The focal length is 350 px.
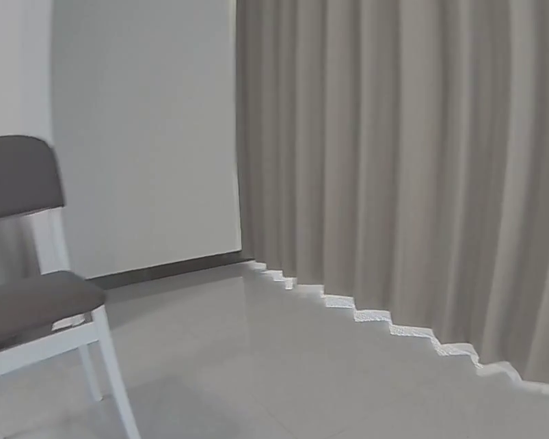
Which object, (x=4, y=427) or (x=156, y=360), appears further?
(x=156, y=360)

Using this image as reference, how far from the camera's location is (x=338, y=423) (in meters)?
0.831

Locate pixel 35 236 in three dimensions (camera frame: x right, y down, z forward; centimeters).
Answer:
(-95.7, 2.0, 132.0)

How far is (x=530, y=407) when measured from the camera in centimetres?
79.1

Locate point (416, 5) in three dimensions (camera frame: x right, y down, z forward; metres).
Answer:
(0.495, -0.836, 1.234)

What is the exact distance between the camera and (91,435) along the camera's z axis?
2.685 ft

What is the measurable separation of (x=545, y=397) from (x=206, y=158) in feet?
7.587

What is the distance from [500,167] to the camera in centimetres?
99.8

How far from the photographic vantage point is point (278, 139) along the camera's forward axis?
2.120 meters

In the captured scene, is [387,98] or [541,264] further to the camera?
[387,98]

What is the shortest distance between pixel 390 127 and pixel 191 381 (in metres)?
1.233

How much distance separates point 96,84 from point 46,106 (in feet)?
2.827

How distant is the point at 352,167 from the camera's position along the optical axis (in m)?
1.661

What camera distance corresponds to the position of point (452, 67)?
114.9 centimetres

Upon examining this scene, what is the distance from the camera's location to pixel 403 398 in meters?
0.920

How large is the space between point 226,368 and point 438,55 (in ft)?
4.503

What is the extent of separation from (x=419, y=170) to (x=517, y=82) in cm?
47.9

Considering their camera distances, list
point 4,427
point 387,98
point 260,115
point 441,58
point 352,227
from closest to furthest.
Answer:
point 4,427
point 441,58
point 387,98
point 352,227
point 260,115

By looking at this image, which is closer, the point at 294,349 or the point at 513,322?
the point at 513,322

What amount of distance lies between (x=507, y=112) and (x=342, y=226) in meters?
0.922

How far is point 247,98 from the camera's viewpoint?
7.866ft

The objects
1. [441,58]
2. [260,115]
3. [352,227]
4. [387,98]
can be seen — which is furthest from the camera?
[260,115]

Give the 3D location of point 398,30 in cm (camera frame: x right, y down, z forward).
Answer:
(46.1, -77.4, 134.0)
